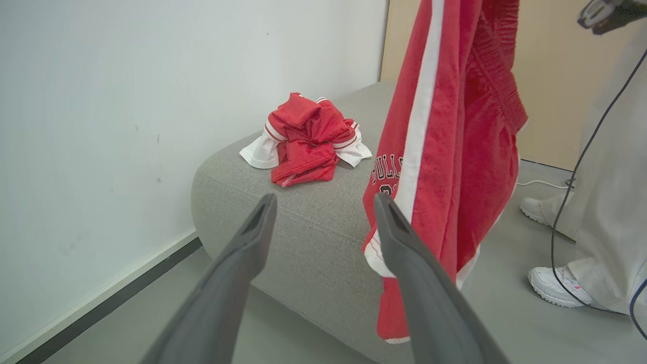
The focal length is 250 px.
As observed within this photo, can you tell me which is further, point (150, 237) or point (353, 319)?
point (150, 237)

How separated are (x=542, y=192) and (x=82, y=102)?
5.150 feet

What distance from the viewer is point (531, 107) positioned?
1.19 meters

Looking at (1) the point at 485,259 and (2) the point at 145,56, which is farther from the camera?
(1) the point at 485,259

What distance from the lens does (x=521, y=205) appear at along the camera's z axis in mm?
942

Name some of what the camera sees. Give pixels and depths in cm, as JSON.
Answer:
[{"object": "seat", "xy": [303, 222], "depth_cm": 39.3}]

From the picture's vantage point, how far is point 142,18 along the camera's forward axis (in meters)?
0.45

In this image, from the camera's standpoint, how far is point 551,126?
47.00 inches

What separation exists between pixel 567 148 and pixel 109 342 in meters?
1.92

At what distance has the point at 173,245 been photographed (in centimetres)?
64.6

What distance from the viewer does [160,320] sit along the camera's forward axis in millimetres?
547

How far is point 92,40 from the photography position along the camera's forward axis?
0.40m

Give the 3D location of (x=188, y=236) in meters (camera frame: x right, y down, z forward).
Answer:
(-0.387, 0.125, 0.682)

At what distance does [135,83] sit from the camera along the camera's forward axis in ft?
1.55

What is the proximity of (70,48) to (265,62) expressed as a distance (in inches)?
18.46

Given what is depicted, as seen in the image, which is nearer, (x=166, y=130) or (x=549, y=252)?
(x=166, y=130)

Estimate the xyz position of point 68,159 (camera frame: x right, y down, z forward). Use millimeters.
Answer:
(-468, -59, 418)

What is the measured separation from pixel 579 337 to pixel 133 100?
1142 mm
